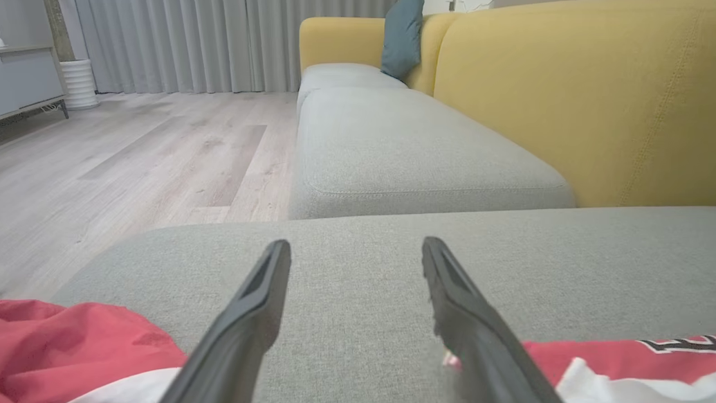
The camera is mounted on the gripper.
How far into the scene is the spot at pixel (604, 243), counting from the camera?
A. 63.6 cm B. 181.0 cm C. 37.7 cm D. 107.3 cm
C.
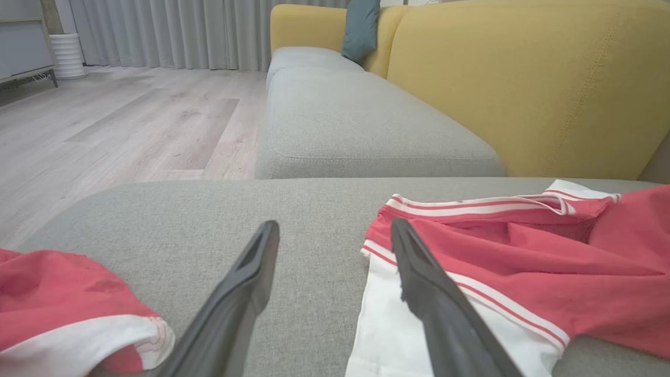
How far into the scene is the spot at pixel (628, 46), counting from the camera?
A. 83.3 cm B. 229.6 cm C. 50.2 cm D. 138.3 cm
C.
